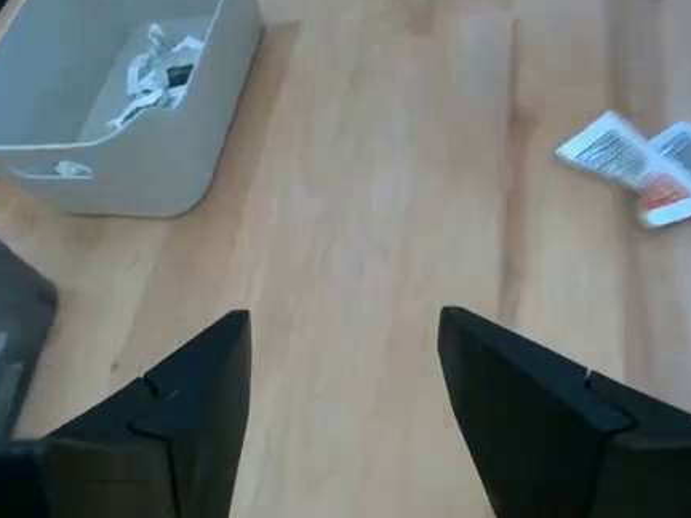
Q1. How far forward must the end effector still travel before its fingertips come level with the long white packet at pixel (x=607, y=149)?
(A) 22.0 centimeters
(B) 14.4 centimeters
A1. B

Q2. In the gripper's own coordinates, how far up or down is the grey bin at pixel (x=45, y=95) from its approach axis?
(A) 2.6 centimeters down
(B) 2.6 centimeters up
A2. B

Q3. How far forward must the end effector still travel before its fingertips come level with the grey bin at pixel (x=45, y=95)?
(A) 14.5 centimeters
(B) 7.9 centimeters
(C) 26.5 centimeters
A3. C

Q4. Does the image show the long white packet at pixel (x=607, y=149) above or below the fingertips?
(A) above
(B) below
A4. A

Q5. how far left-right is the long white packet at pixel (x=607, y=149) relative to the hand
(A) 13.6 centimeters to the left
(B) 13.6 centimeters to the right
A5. B

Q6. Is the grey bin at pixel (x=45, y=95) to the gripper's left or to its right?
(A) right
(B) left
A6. B

